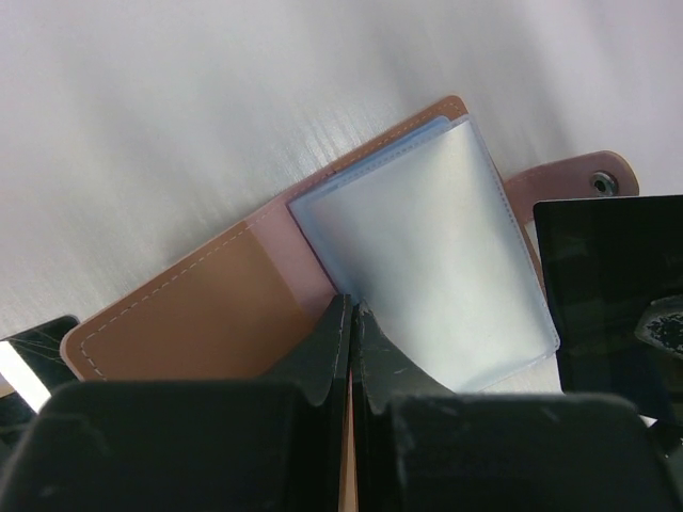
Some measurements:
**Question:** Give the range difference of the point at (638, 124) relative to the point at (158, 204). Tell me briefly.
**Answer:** Depth-wise, the point at (638, 124) exceeds the point at (158, 204) by 5.7cm.

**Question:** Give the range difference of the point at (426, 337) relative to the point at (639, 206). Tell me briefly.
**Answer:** Depth-wise, the point at (426, 337) exceeds the point at (639, 206) by 2.8cm.

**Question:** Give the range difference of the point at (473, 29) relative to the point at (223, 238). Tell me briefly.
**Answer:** Depth-wise, the point at (473, 29) exceeds the point at (223, 238) by 3.5cm.

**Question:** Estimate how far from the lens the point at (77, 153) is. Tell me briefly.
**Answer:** Looking through the camera, the point at (77, 153) is about 12.6cm away.

